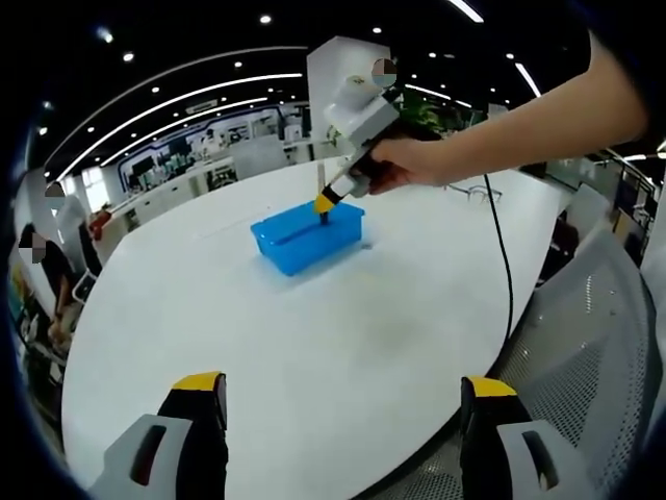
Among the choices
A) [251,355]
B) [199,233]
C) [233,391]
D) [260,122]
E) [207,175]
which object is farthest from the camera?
[260,122]

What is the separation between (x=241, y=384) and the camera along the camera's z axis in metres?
0.18

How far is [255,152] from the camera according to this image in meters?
1.44

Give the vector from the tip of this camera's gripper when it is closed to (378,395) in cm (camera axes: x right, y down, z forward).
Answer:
(2.7, 5.5, 5.9)

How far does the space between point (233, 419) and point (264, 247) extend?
249 millimetres

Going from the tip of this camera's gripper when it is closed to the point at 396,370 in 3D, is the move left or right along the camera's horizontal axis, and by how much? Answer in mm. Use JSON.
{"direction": "right", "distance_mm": 47}

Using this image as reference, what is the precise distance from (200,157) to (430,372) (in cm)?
562.9

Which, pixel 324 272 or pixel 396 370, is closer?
pixel 396 370

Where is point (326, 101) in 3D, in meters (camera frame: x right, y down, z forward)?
(-0.286, -2.580, 2.639)

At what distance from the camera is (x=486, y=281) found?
0.907 ft

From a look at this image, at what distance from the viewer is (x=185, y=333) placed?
23.4cm

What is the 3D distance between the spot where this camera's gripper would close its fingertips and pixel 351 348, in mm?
104

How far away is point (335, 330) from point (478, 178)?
903 mm

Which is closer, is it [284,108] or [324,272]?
[324,272]

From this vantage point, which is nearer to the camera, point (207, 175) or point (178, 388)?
point (178, 388)

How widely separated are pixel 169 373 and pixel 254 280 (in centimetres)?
19.0

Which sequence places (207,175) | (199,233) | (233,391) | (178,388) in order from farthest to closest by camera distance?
(207,175) → (199,233) → (233,391) → (178,388)

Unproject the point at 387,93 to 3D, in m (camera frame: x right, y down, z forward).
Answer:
(0.046, -0.190, 0.177)

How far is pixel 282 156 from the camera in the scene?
161.3 cm

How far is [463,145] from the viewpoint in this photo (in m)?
0.17

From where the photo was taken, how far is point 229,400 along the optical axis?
0.17m

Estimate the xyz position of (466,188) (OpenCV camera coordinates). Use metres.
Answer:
(0.420, -0.282, 0.636)

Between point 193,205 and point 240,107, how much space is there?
200.88 inches

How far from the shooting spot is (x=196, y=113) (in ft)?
10.63

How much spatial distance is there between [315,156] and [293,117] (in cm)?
240.7

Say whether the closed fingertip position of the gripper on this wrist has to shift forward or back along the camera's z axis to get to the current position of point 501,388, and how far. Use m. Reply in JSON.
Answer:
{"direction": "back", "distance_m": 0.041}

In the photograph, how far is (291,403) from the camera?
0.17 metres
